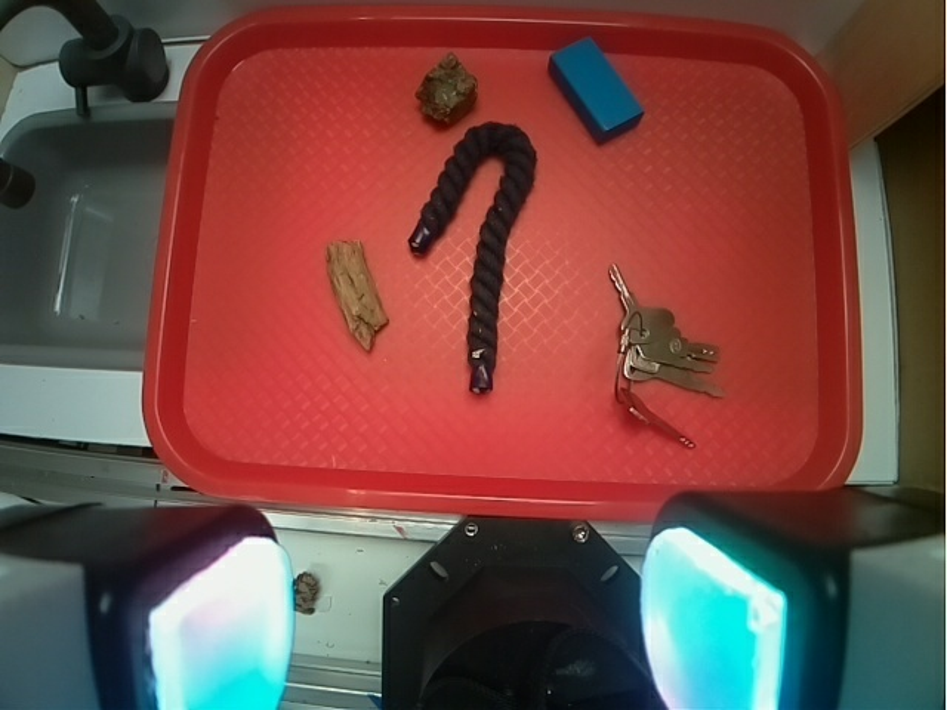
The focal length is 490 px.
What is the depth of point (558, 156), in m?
0.290
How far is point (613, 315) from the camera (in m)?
0.281
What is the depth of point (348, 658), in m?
0.270
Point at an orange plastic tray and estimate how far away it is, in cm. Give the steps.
Pixel: (207, 444)
Edges: (159, 249), (854, 275)
Size in the image = √((854 - 159)² + (275 - 249)²) = 695 px
Actual size ≈ 40.8 cm
Depth = focal length · actual size / size in the image = 490 · 40.8 / 695 = 28.8 cm
